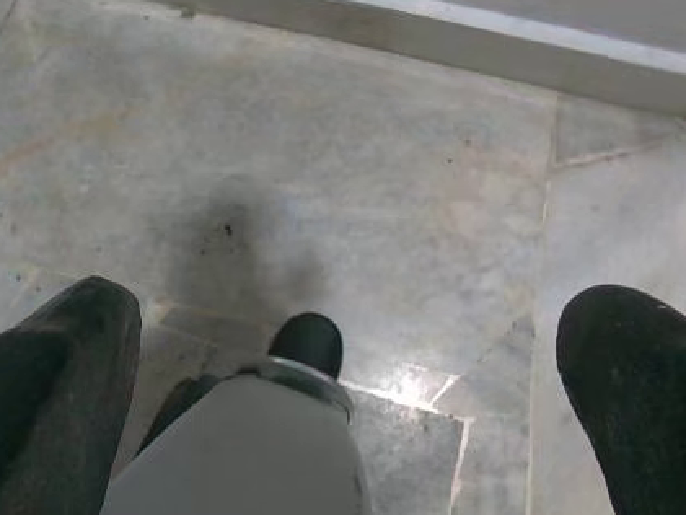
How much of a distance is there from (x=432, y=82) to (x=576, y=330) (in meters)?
0.592

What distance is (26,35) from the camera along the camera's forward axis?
662 mm

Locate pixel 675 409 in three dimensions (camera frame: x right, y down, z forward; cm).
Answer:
(3.6, 1.7, 7.6)

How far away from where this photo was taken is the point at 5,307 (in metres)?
0.634

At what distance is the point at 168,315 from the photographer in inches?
24.96

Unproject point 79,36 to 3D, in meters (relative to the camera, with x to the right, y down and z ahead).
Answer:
(-0.268, -0.224, 0.661)

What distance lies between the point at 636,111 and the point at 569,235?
137mm

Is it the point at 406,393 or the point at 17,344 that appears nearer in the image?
the point at 17,344

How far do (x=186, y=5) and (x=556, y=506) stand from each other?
59.3cm

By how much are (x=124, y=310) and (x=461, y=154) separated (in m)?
0.593

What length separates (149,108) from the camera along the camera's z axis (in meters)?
0.655

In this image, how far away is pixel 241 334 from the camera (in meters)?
0.633

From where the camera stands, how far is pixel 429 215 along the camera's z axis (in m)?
0.651

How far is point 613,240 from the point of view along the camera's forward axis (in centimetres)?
65.5

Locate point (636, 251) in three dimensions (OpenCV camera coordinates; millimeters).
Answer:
(277, -6, 655)

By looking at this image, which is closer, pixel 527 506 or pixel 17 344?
pixel 17 344

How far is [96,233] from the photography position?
0.642 m

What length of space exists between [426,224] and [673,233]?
0.770 ft

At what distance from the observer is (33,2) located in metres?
0.665

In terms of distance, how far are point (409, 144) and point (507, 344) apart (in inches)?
8.38

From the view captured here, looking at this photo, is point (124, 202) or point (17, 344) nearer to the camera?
point (17, 344)
